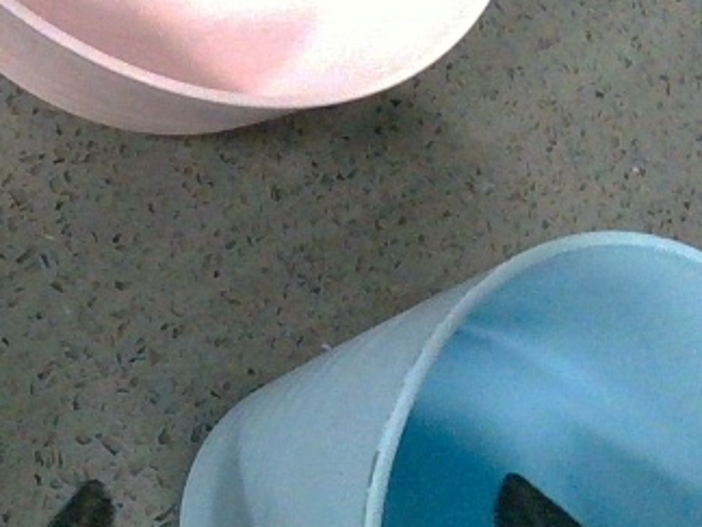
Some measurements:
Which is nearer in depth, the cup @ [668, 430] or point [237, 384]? the cup @ [668, 430]
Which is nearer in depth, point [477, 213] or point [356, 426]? point [356, 426]
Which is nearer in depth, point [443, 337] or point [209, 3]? point [443, 337]
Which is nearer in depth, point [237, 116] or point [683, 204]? point [237, 116]
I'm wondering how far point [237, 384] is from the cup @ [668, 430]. roughly 7.5 cm
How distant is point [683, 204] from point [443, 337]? roughly 17.7 cm
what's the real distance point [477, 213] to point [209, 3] roughly 7.7 cm
